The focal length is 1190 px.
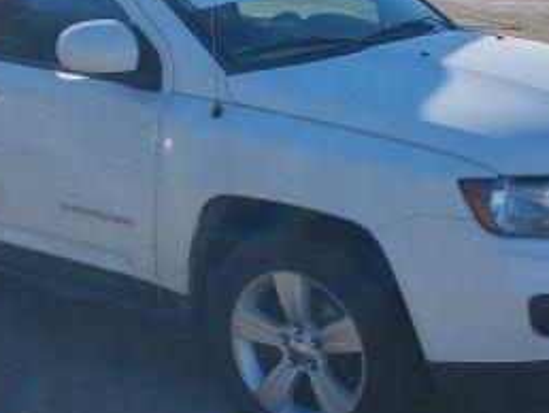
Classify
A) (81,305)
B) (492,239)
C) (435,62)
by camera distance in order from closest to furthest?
(492,239) → (435,62) → (81,305)

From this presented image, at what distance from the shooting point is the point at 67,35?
14.1 feet

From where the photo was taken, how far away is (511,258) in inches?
143

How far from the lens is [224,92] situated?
420 cm

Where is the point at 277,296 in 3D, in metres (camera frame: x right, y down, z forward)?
(0.01, 0.32, 4.16)

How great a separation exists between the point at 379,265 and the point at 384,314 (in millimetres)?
164

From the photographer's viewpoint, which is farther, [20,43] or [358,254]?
[20,43]

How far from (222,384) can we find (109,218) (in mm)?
762

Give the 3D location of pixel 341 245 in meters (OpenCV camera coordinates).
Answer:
(0.22, 0.13, 3.95)

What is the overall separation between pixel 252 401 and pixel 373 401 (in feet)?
1.76

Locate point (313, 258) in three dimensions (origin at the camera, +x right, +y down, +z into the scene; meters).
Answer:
(0.13, 0.17, 3.95)

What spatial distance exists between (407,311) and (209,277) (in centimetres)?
79

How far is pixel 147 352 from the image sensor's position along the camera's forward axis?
205 inches

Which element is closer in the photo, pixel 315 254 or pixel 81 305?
pixel 315 254

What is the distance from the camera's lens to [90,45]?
4261mm

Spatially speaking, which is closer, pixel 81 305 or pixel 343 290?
pixel 343 290

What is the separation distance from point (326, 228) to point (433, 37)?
1305mm

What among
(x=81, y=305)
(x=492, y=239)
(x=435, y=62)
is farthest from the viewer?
(x=81, y=305)

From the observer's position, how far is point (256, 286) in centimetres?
416

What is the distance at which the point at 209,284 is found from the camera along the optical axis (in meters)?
4.28

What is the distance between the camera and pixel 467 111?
12.7ft

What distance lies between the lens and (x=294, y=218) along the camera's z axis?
13.4 ft

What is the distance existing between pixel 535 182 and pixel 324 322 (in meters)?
0.88
